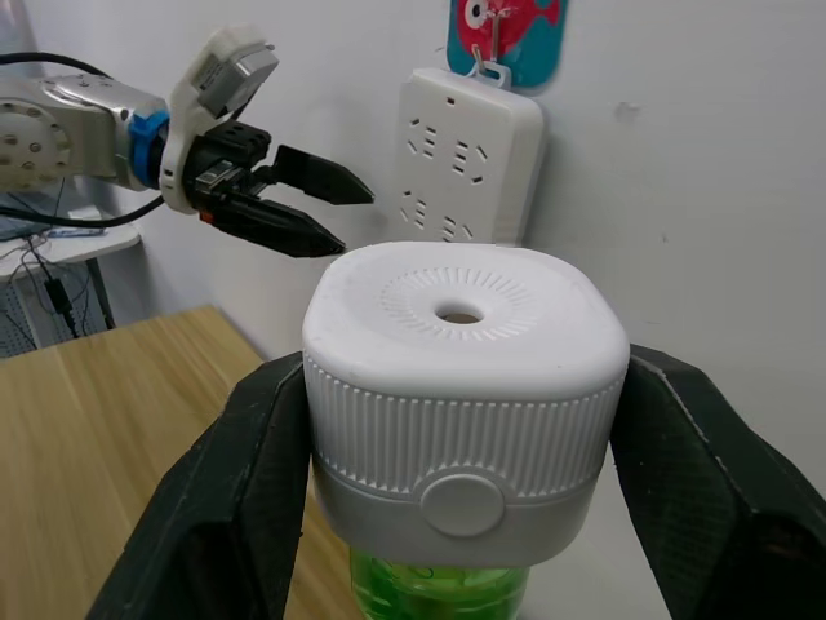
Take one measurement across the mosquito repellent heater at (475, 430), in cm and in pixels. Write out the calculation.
True span ≈ 4.9 cm
Edges: (311, 430), (609, 430)
Span in the image = 609 − 311 = 298 px
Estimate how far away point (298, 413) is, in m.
0.08
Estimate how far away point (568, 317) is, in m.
0.09
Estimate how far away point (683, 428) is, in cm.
6.9
